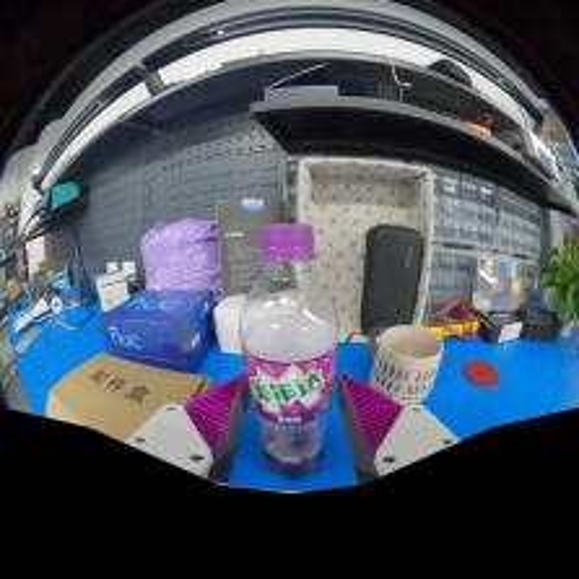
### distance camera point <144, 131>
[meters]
I'd estimate 0.587 meters.

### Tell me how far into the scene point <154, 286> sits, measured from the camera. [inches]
Approximately 18.7 inches.

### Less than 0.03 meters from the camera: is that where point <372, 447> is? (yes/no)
no

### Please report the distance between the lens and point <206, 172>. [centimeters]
Maybe 63.0 centimeters.

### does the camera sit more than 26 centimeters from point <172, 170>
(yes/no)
yes

